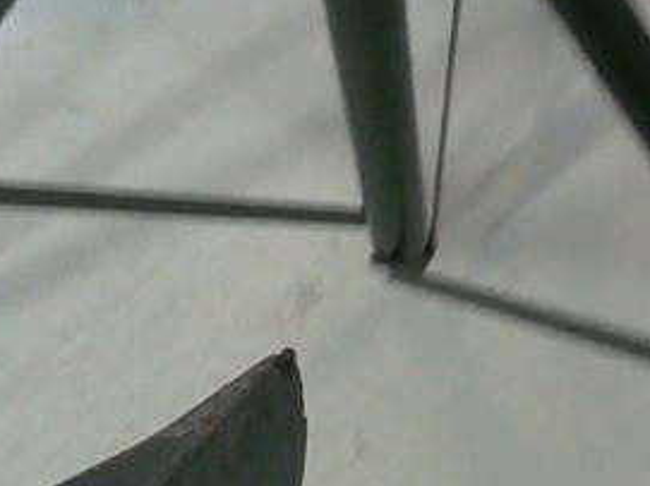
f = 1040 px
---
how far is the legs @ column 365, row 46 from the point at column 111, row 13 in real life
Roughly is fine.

Measured point to point, the point at column 111, row 13 and the legs @ column 365, row 46 are 22 cm apart.

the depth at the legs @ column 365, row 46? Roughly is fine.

The estimated depth of the legs @ column 365, row 46 from the camera is 23 cm.

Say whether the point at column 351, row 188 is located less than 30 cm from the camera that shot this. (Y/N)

N

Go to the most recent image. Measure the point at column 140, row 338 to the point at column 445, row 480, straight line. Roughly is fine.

The actual distance between the point at column 140, row 338 and the point at column 445, row 480 is close to 11 cm.

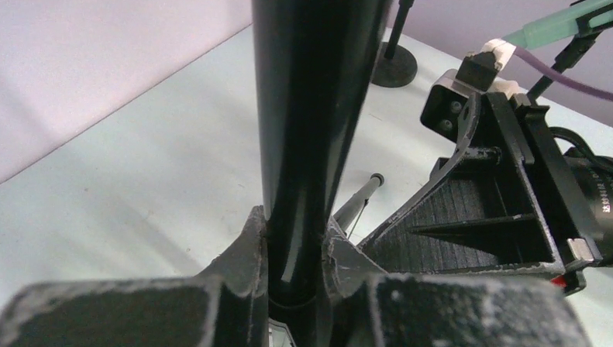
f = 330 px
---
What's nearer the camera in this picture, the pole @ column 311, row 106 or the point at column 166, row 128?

Checking the pole @ column 311, row 106 against the point at column 166, row 128, the one with less depth is the pole @ column 311, row 106.

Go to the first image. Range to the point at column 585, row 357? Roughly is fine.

The depth at the point at column 585, row 357 is 33 cm.

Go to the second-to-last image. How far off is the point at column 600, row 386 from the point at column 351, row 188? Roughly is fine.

From the point at column 351, row 188 to the point at column 600, row 386 it is 11 cm.

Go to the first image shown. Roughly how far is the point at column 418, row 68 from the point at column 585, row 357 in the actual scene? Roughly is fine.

The estimated distance from the point at column 585, row 357 to the point at column 418, row 68 is 13 cm.

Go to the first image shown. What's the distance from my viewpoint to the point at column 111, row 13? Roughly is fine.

The point at column 111, row 13 sits 43 cm from the camera.

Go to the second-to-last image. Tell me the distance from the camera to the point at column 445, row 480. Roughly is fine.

Seen from the camera, the point at column 445, row 480 lies at a depth of 32 cm.

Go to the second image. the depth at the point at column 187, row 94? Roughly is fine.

Seen from the camera, the point at column 187, row 94 lies at a depth of 52 cm.

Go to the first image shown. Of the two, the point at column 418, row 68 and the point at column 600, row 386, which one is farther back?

Of the pair the point at column 418, row 68 and the point at column 600, row 386, the one farther out is the point at column 418, row 68.

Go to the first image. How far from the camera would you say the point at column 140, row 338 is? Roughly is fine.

The estimated depth of the point at column 140, row 338 from the camera is 36 cm.

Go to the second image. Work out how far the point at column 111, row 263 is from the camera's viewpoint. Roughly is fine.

From the lens, the point at column 111, row 263 is about 37 cm away.

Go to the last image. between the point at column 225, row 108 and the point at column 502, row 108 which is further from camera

Depth comparison of the point at column 225, row 108 and the point at column 502, row 108: the farther is the point at column 225, row 108.

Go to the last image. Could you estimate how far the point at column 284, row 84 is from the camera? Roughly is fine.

Measured from the camera, the point at column 284, row 84 is 6 cm away.

